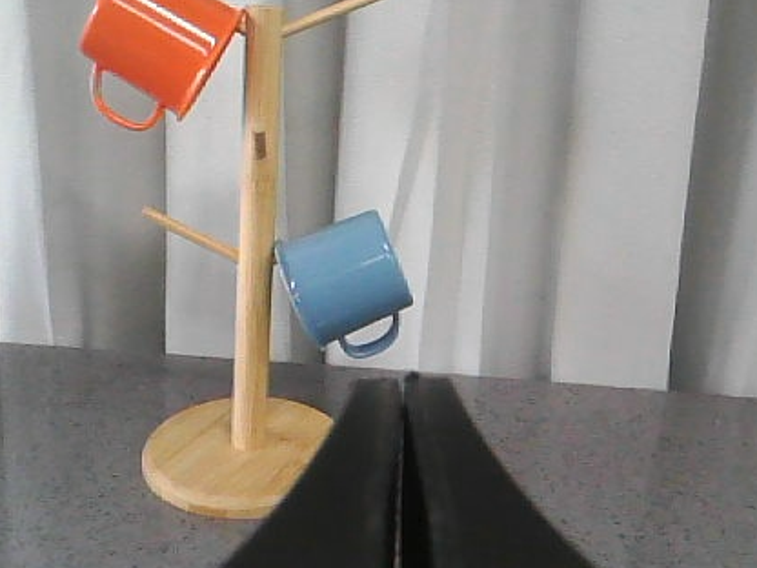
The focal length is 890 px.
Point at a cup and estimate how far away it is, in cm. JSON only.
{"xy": [159, 30], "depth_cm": 48.8}
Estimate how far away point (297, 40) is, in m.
0.684
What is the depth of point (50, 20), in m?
0.659
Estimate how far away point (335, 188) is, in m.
0.722
